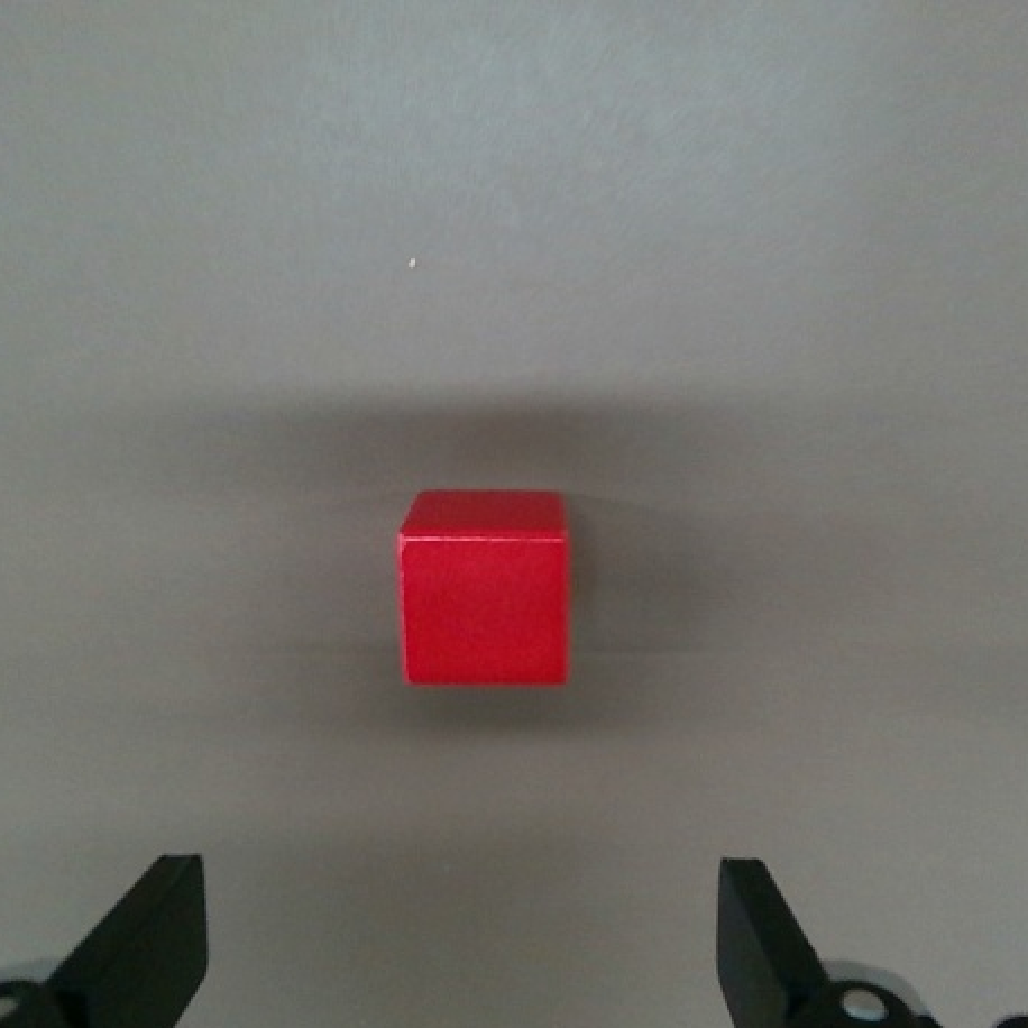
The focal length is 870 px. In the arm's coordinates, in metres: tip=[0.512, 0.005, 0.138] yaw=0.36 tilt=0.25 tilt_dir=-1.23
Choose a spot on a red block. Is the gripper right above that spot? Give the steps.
Red block: at (483, 555)
Spot straight below the gripper: (484, 647)
Gap right in the picture ≈ 0.000 m
Gap up in the picture ≈ 0.029 m
Picture right, in the arm's axes = (cos(yaw), sin(yaw)) = (cos(0.36), sin(0.36)) = (0.936, 0.352)
Picture up, in the arm's axes = (-sin(yaw), cos(yaw)) = (-0.352, 0.936)
Move = gap right × picture right + gap up × picture up = 0.000 × (0.936, 0.352) + 0.029 × (-0.352, 0.936) = (-0.010, 0.027) m
Target = tip + move = (0.512, 0.005) + (-0.010, 0.027) = (0.502, 0.032) m
Distance to move = √((-0.010)² + 0.027²) = 0.029 m
Lined up (within 0.02 m)? 0.029 ≥ 0.02, so no
